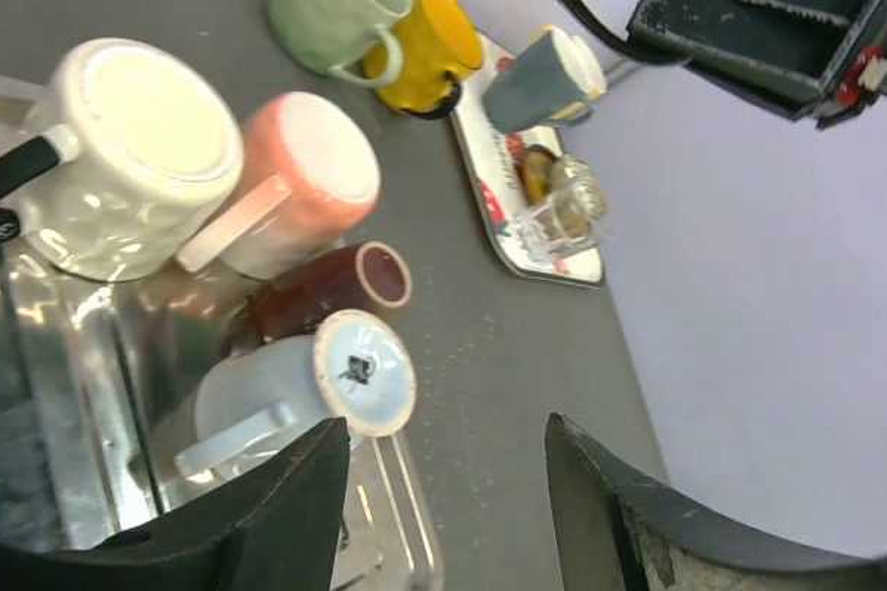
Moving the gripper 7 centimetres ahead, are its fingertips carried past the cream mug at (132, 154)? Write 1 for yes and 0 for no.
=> 0
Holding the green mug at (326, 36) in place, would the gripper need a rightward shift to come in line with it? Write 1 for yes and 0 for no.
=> 0
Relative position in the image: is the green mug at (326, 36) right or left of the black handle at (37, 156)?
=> right
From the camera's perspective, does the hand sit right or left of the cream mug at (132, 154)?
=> right
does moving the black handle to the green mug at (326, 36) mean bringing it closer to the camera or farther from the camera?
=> farther
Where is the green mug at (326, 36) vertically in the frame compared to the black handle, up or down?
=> up
